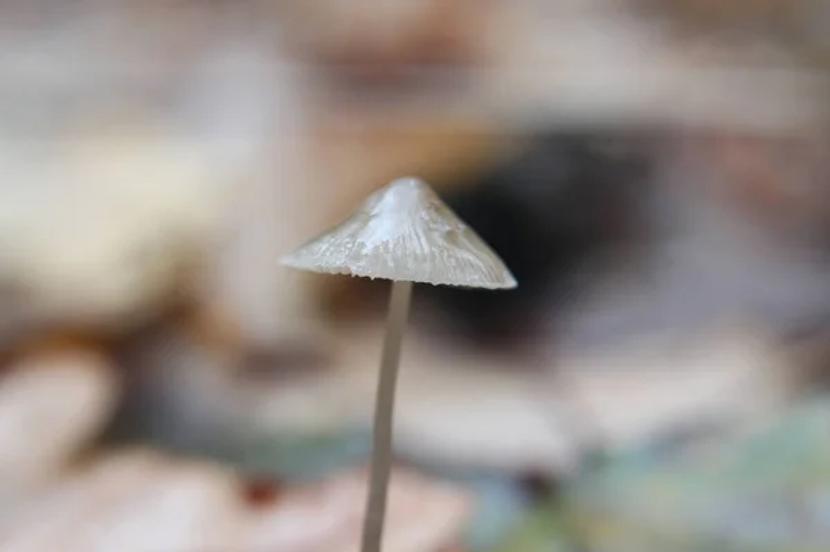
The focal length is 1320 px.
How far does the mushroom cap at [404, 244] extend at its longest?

roughly 0.019 meters

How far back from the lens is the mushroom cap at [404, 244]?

roughly 0.112 meters

